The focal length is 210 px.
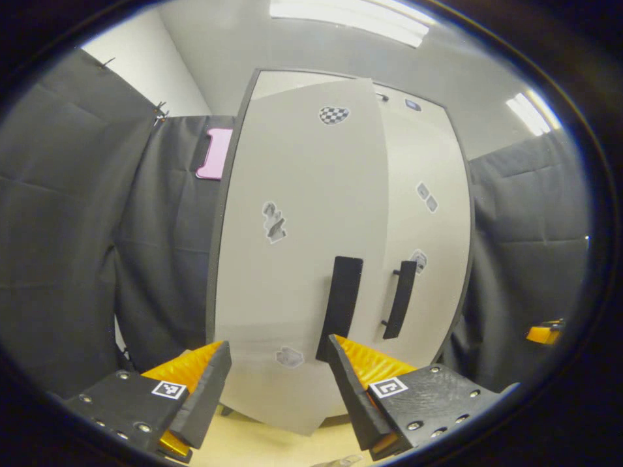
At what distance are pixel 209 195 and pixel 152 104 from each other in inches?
34.11

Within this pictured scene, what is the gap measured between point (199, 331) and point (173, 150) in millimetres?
1025

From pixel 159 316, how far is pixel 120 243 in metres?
0.447

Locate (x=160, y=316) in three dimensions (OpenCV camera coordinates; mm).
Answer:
(-659, 436, 689)

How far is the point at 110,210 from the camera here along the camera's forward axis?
61.4cm

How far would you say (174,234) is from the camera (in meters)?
0.765

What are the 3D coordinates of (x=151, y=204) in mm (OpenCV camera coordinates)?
(-736, -162, 757)

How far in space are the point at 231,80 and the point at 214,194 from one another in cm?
163.2

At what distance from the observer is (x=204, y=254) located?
781mm

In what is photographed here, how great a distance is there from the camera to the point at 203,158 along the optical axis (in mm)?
842

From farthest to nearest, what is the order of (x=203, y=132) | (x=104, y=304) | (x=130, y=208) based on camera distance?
1. (x=203, y=132)
2. (x=130, y=208)
3. (x=104, y=304)

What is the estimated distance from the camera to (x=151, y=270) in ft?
2.338

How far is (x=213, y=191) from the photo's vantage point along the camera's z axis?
83.0 centimetres

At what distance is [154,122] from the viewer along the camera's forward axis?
814 millimetres

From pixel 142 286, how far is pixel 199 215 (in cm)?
47.5

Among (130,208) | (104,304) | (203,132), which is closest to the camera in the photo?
(104,304)

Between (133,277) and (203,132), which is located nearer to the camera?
(133,277)

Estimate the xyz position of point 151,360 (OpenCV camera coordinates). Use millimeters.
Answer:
(-768, 749, 629)

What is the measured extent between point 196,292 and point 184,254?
196 millimetres

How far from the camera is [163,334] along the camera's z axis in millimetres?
677

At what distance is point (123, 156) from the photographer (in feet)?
2.134
